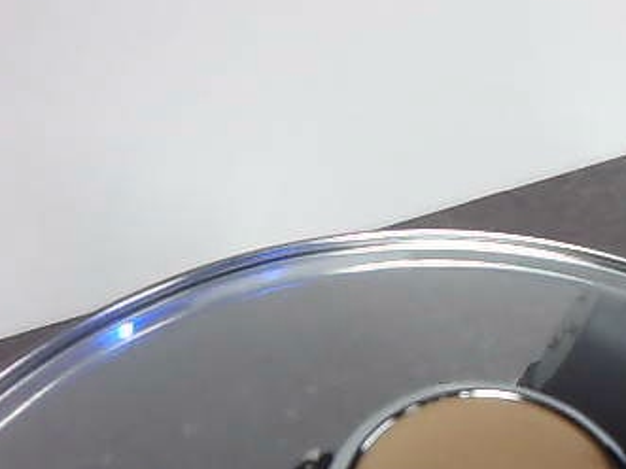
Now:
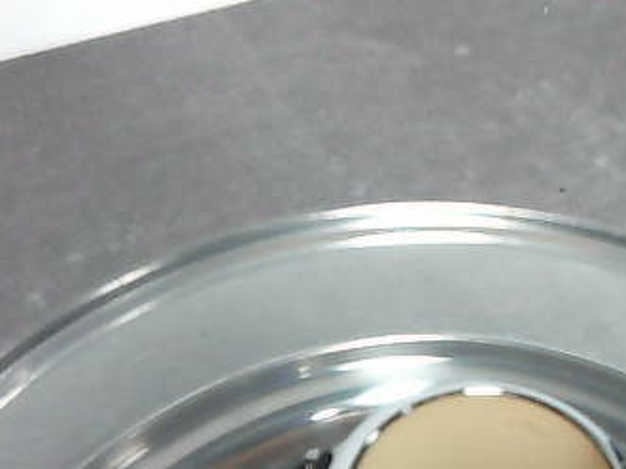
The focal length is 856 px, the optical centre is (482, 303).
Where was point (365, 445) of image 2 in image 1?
moved
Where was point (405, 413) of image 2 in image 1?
moved
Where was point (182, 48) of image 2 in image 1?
hidden
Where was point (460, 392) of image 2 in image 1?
moved
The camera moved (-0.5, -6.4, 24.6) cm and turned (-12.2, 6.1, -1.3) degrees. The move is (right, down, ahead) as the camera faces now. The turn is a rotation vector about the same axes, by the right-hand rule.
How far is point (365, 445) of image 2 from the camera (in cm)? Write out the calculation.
In image 1: it moved, so can't triangulate
Depth ≈ 11.0 cm
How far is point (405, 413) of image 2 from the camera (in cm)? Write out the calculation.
In image 1: it moved, so can't triangulate
Depth ≈ 11.4 cm
